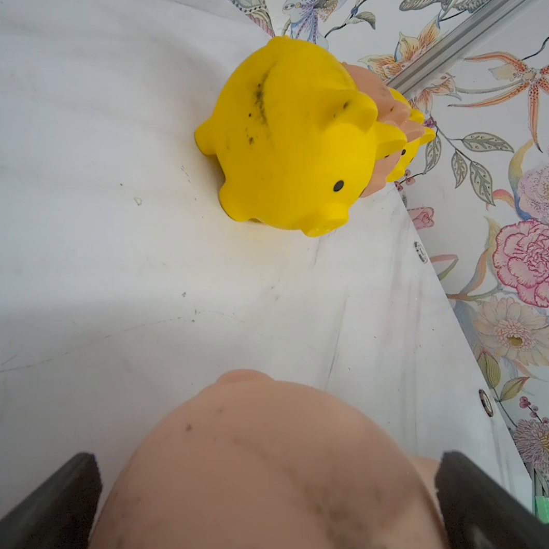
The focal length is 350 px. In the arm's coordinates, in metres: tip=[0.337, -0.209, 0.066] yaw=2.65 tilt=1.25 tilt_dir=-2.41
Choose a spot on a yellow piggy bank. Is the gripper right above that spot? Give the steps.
Yellow piggy bank: at (296, 135)
Where the gripper would land: (269, 475)
Error right in the picture ≈ 0.012 m
Error up in the picture ≈ 0.154 m
Picture right, in the arm's axes = (cos(yaw), sin(yaw)) = (cos(2.65), sin(2.65)) = (-0.882, 0.472)
Picture up, in the arm's axes = (-sin(yaw), cos(yaw)) = (-0.472, -0.882)
Move = error right × picture right + error up × picture up = 0.012 × (-0.882, 0.472) + 0.154 × (-0.472, -0.882) = (-0.083, -0.130) m
New position = tip + move = (0.337, -0.209) + (-0.083, -0.130) = (0.254, -0.339) m
Distance to move = √((-0.083)² + (-0.130)²) = 0.154 m
Lined up (within 0.02 m)? 0.154 ≥ 0.02, so no
